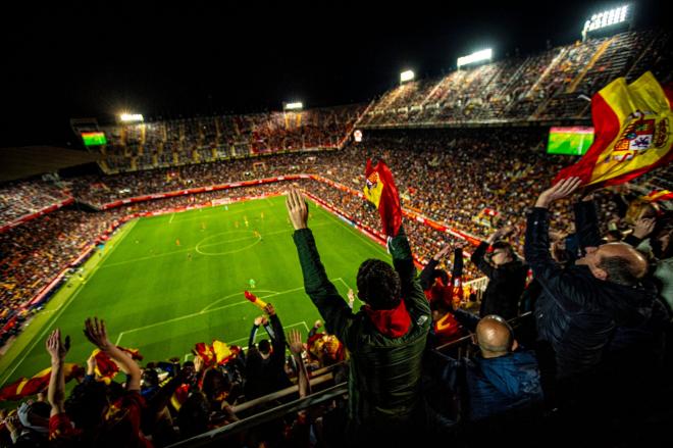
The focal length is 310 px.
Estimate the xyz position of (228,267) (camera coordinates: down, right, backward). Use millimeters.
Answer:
(3568, -8755, -24906)

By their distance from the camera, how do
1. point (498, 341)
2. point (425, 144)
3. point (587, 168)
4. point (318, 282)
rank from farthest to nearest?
point (425, 144) > point (587, 168) > point (498, 341) > point (318, 282)

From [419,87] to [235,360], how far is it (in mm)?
52015

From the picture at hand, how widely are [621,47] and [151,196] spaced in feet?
188

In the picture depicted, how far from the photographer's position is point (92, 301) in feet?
69.1

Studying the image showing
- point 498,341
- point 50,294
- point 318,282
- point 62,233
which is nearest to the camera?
point 318,282

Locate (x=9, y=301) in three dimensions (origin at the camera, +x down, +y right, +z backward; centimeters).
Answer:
(495, -2086, -1953)

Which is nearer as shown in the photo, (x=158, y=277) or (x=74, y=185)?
(x=158, y=277)

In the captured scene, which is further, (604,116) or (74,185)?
(74,185)

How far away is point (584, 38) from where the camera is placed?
30656 mm

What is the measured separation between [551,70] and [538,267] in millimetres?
36083

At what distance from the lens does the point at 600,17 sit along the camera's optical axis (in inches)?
1145

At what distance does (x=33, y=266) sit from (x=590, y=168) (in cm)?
3406

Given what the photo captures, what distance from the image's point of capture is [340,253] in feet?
86.6

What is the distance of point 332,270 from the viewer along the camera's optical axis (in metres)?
23.3

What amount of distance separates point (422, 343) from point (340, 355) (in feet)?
13.3

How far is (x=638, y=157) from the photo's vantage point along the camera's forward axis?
3830 millimetres

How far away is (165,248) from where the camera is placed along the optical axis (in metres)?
30.0

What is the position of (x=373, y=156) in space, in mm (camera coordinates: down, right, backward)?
(-10432, 5769, -47438)

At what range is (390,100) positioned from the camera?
2157 inches

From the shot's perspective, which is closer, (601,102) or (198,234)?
(601,102)

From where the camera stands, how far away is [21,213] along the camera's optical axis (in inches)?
1216

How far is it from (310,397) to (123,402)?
164cm
